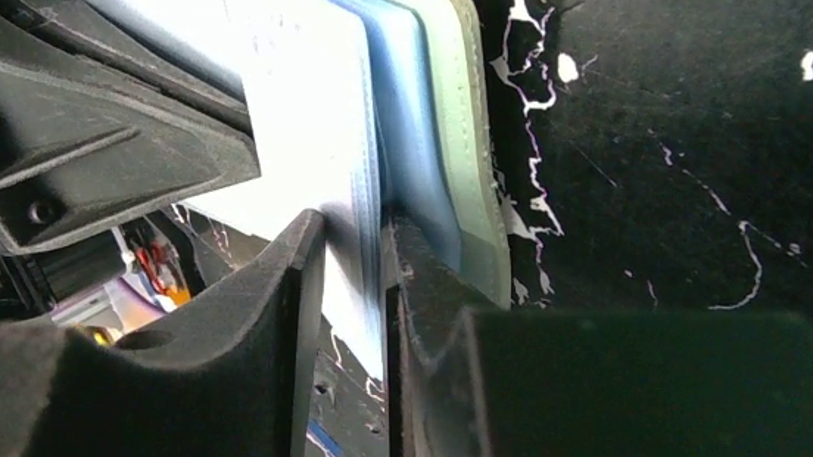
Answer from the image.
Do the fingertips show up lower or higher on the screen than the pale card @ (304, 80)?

lower

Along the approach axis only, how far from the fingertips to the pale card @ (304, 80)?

0.014 metres

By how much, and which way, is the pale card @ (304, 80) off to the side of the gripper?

left 0.008 metres

